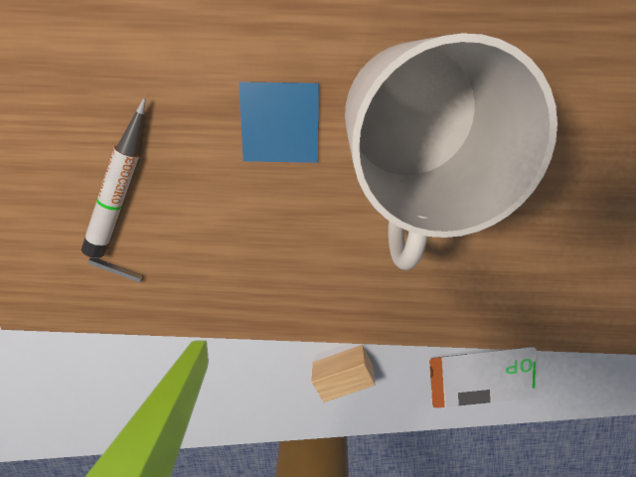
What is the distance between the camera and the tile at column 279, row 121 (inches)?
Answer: 11.2 inches.
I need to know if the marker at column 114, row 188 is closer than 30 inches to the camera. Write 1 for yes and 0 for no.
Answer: 1
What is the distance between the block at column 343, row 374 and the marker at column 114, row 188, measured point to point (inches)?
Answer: They're about 8.5 inches apart.
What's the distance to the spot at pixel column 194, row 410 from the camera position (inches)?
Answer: Approximately 15.4 inches.
